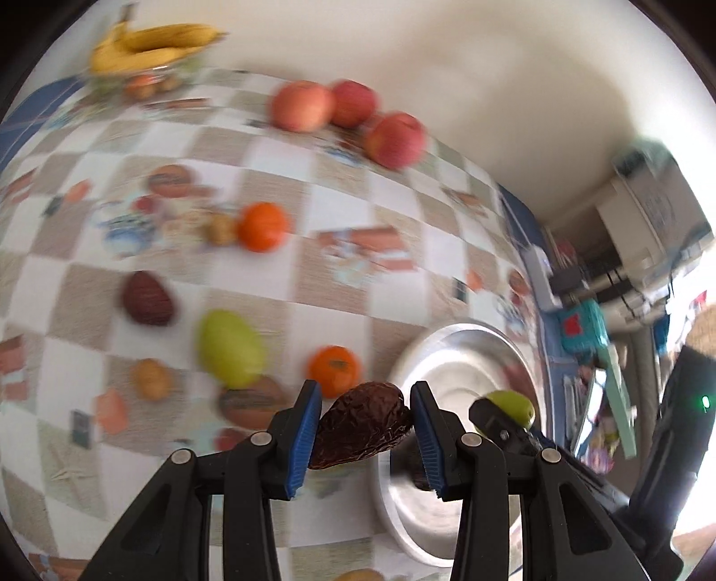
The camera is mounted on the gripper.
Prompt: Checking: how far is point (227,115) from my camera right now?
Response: Estimated at 0.227 m.

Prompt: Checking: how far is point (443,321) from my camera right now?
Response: Estimated at 0.267 m.

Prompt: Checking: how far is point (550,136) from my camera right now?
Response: Estimated at 0.362 m.

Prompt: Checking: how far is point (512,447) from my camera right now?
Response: Estimated at 0.112 m.

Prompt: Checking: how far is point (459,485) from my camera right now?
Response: Estimated at 0.062 m.

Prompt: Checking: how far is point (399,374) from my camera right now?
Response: Estimated at 0.184 m.

